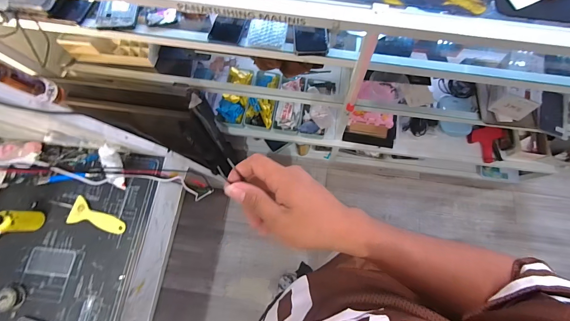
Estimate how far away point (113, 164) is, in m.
0.594
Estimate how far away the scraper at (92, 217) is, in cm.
62.3
